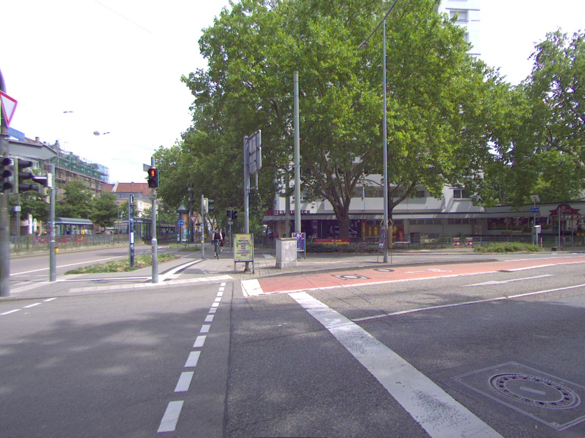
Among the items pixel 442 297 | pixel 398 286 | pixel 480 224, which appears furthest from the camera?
pixel 480 224

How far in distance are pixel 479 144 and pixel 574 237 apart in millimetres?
11958

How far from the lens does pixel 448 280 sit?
412 inches

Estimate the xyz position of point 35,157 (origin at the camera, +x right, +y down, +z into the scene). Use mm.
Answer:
(-6332, -1462, 8879)

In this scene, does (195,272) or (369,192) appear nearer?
(195,272)

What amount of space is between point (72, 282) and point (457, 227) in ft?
145

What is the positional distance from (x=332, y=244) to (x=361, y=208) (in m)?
20.1

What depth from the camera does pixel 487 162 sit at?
33.2 meters

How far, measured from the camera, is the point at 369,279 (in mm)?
10851

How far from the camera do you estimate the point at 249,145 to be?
40.0 ft

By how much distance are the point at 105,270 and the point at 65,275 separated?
4.67 ft

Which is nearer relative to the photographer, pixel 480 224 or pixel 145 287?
pixel 145 287

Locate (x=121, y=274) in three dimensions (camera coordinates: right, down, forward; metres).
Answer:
(-5.64, 1.75, 11.85)

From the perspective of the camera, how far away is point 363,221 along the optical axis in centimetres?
4417

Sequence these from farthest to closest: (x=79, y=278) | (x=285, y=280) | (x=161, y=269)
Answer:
(x=161, y=269) → (x=79, y=278) → (x=285, y=280)

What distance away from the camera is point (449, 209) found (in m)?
43.4

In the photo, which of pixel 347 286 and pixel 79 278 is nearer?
pixel 347 286

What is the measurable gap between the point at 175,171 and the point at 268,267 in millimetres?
50273

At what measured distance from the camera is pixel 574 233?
33864 mm

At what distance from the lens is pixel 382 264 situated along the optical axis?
14057mm

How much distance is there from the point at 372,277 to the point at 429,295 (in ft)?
10.9

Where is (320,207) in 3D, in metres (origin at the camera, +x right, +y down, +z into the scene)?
(3.43, -1.37, 43.63)

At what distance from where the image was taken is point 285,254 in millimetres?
12659
